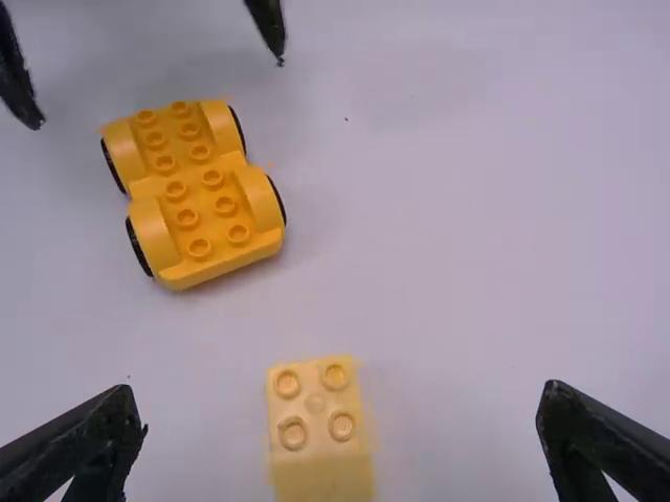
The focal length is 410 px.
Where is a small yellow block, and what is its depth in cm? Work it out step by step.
Position in the image: (319, 440)
Edges: (269, 430), (365, 428)
Size in the image = √((365 − 269)² + (430 − 428)²) = 96 px
Actual size ≈ 3.0 cm
Depth = focal length × actual size ÷ size in the image = 410 × 3.0 ÷ 96 = 12.8 cm
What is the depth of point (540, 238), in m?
0.203
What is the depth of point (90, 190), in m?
0.196
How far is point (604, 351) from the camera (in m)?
0.175
